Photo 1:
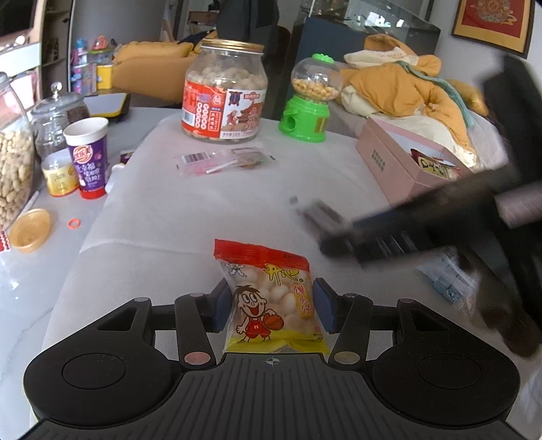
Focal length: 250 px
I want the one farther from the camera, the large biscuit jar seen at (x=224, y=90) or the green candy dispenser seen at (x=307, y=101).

the green candy dispenser

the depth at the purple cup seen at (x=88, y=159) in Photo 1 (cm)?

31.6 centimetres

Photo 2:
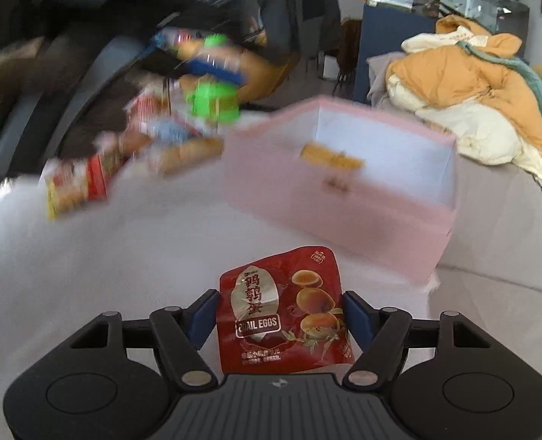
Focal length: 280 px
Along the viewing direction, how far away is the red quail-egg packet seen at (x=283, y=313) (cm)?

11.6 centimetres

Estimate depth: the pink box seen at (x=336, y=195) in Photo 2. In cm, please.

20.9 centimetres

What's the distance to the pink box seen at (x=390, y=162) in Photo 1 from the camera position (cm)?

31.8 centimetres

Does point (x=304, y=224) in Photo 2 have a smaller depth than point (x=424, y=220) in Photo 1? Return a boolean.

false

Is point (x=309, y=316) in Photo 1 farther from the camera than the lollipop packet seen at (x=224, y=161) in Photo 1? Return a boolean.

false

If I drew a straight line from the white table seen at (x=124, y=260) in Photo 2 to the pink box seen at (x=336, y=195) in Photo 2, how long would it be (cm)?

18.0 centimetres

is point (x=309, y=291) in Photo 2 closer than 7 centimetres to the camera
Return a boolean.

false

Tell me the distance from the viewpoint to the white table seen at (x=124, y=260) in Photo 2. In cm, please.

21.3 centimetres

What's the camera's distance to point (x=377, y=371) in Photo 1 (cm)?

5.3 centimetres

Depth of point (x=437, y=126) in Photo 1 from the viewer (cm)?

76.6 centimetres

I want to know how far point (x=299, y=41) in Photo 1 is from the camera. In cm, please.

125.4 centimetres

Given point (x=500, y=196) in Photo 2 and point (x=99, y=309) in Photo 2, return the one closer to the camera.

point (x=99, y=309) in Photo 2

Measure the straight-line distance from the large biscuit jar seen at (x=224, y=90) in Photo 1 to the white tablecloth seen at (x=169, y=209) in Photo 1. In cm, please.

17.2 centimetres

